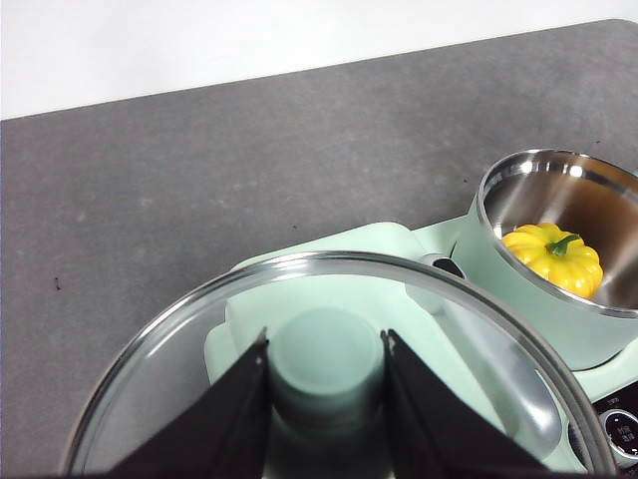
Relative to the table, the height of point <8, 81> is 0.050 metres.
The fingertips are 0.251 metres off the table.
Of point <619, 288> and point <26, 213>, point <619, 288> is higher.
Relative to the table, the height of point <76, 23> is 0.105 metres.
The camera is 0.371 metres above the table.
